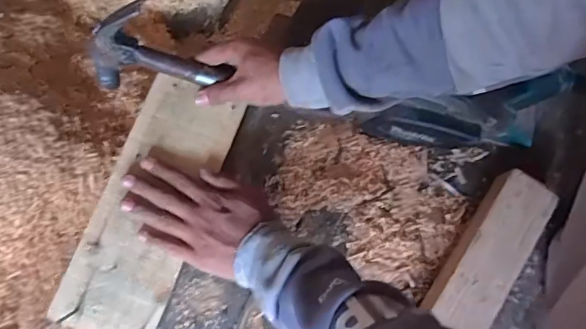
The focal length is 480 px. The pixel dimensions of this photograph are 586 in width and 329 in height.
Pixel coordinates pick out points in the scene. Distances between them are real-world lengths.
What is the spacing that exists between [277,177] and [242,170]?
0.04 m

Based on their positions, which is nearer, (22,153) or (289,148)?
(289,148)

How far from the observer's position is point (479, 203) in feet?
1.87

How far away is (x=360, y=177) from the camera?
553mm

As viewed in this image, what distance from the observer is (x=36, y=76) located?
2.399 ft

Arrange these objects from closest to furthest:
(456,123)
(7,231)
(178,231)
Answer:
(178,231), (456,123), (7,231)

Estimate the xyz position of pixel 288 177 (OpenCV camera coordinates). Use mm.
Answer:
(-7, 15, 548)

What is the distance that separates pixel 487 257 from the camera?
1.680ft

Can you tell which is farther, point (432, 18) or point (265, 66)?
point (265, 66)

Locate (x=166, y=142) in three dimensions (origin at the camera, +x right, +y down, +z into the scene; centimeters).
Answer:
(-13.6, -2.4, 50.6)

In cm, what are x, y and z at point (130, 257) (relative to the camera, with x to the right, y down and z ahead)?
(-16.5, 9.4, 46.7)

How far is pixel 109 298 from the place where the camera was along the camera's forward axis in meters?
0.45

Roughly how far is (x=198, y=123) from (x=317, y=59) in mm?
148

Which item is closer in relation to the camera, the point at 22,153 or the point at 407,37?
the point at 407,37

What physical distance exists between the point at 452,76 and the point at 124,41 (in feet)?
1.04

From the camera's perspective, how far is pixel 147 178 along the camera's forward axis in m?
0.48

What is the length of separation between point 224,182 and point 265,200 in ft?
0.20

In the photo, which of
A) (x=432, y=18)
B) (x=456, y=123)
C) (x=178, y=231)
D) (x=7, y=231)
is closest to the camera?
(x=432, y=18)

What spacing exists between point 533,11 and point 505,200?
0.23 m

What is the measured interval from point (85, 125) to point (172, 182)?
1.037 ft

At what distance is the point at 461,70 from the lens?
1.365 ft

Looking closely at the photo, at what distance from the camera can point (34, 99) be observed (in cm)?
68.6

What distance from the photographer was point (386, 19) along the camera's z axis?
1.418 ft
